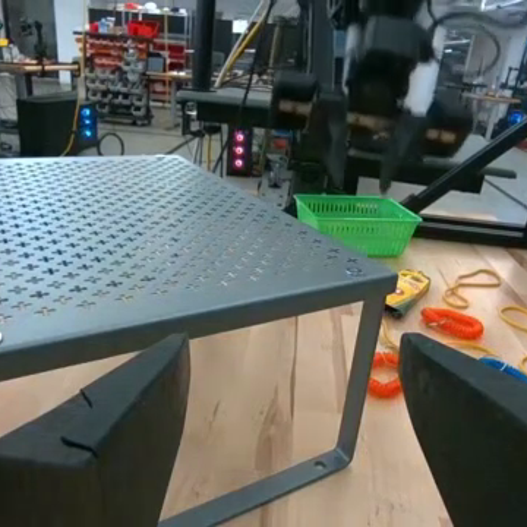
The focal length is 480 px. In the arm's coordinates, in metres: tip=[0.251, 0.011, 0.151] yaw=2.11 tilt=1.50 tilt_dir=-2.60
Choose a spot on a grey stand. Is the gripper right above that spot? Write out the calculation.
Grey stand: pixel (229, 505)
Going straight down, the gripper lands: below the image
Gap right in the image ≈ -0.013 m
Gap up in the image ≈ 0.097 m
Image right, in the arm's axes = (cos(yaw), sin(yaw)) = (cos(2.11), sin(2.11)) = (-0.513, 0.858)
Image up, in the arm's axes = (-sin(yaw), cos(yaw)) = (-0.858, -0.513)
Move = gap right × image right + gap up × image up = -0.013 × (-0.513, 0.858) + 0.097 × (-0.858, -0.513) = (-0.077, -0.061) m
New position = tip + move = (0.251, 0.011) + (-0.077, -0.061) = (0.174, -0.050) m
Distance to move = √((-0.077)² + (-0.061)²) = 0.098 m
Lined up (within 0.02 m)? 0.098 ≥ 0.02, so no
